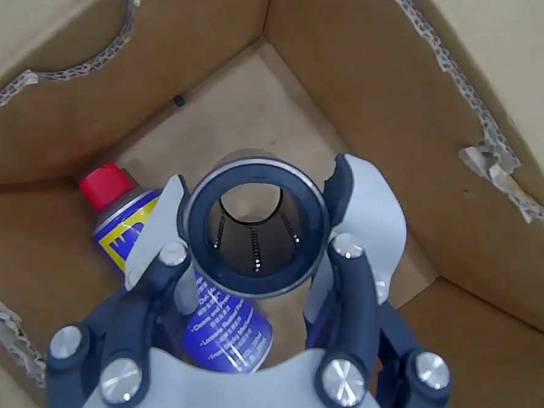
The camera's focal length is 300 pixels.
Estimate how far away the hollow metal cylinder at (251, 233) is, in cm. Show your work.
True size ≈ 5.1 cm
Endpoints: (223, 289), (289, 163)
Size in pixels = √((289 - 223)² + (289 - 163)²) = 142 px
Depth = focal length × true size / size in pixels = 300 × 5.1 / 142 = 10.8 cm
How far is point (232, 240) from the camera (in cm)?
12.9
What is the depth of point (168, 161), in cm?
26.8
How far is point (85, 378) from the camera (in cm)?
6.6
